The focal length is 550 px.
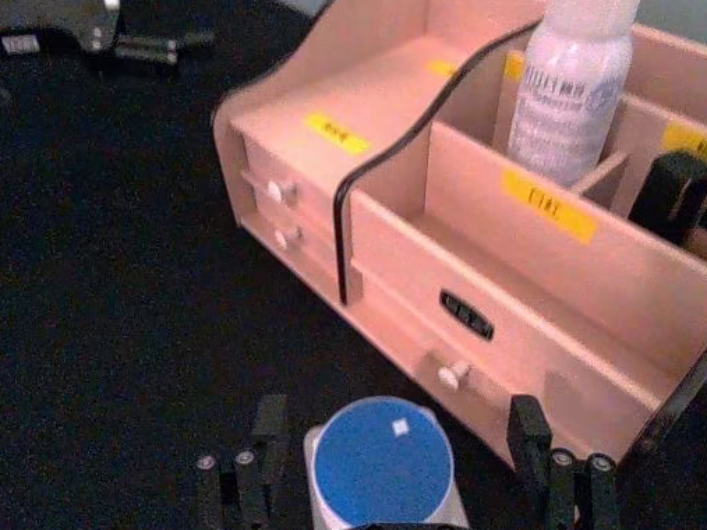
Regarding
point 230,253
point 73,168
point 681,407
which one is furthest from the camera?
point 73,168

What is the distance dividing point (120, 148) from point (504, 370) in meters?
0.365

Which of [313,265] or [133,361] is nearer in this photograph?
[133,361]

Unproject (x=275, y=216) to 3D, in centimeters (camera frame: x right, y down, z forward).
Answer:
(-5.1, -3.2, 36.3)

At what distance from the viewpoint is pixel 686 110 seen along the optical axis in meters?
0.284

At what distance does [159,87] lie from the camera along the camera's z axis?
0.525 m

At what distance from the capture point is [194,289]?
34.6cm

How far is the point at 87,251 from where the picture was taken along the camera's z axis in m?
0.372

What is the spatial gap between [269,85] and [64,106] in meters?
0.274

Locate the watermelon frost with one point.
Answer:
(379, 473)

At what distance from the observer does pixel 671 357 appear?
0.236 metres

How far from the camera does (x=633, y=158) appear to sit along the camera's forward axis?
26.5 cm

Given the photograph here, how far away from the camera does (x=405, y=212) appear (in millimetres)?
308

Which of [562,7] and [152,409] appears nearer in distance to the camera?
[562,7]

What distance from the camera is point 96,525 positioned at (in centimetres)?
25.3

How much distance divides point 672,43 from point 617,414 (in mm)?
198

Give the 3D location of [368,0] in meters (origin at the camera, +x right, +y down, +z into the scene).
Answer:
(0.010, -0.172, 0.349)

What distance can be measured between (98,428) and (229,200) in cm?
18.1
